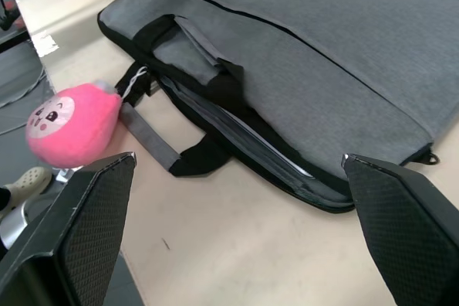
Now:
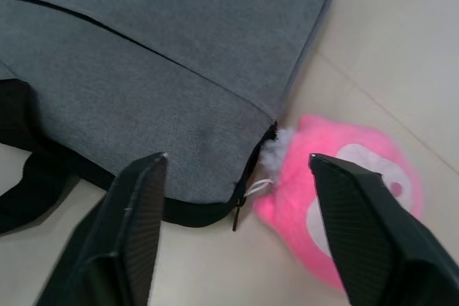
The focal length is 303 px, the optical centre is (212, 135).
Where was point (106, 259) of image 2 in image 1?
on the gripper
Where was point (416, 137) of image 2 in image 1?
out of view
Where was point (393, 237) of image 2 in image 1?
on the gripper
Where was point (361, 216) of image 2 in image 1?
on the gripper
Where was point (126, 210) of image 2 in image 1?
on the gripper
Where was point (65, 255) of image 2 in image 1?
on the gripper
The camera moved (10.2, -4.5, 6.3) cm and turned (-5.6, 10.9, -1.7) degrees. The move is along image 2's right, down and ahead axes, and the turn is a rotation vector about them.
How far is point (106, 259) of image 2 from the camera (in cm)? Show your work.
Same point in image 1: it moves with the camera, so can't triangulate
Estimated depth ≈ 5.8 cm
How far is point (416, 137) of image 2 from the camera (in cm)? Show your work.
Same point in image 1: out of view, so can't triangulate
Estimated depth ≈ 23.2 cm
